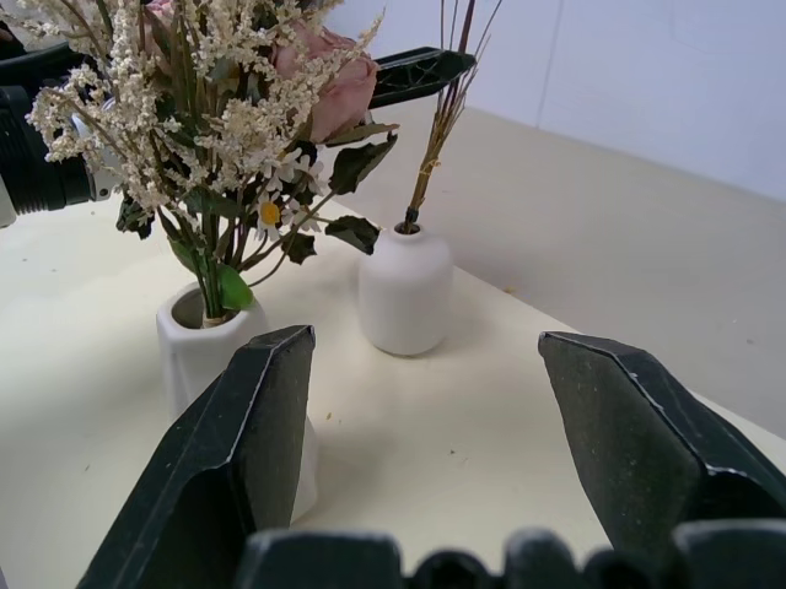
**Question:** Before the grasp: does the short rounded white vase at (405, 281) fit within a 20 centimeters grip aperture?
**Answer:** Yep.

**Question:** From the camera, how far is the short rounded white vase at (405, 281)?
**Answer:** 33.9 centimeters.

